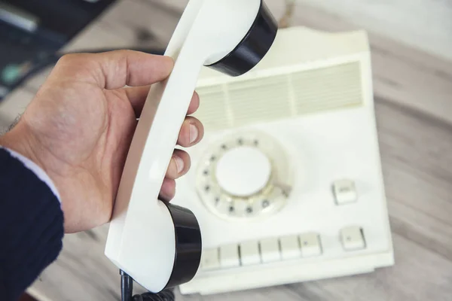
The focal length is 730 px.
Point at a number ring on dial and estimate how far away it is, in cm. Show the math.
Location: (243, 201)
Opposite edges: (196, 190), (289, 168)
Span in pixels = √((289 - 196)² + (190 - 168)²) = 96 px
True span ≈ 7.9 cm
Depth = focal length · true span / span in pixels = 730 · 7.9 / 96 = 60.1 cm
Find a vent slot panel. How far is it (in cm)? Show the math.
Location: (280, 96)
Opposite edges: (194, 114), (360, 83)
Span in pixels = √((360 - 194)² + (114 - 83)²) = 169 px
True span ≈ 14.5 cm
Depth = focal length · true span / span in pixels = 730 · 14.5 / 169 = 62.6 cm
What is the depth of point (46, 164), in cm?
55.1
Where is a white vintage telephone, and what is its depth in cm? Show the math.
Location: (288, 167)
Opposite edges: (264, 284), (318, 31)
Span in pixels = √((318 - 264)² + (284 - 31)²) = 259 px
True span ≈ 21.7 cm
Depth = focal length · true span / span in pixels = 730 · 21.7 / 259 = 61.2 cm
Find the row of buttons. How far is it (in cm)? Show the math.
Location: (276, 250)
Opposite edges: (201, 260), (362, 236)
Span in pixels = √((362 - 201)² + (260 - 236)²) = 163 px
True span ≈ 13.0 cm
Depth = focal length · true span / span in pixels = 730 · 13.0 / 163 = 58.2 cm
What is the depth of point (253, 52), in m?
0.555
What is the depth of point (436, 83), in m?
0.677
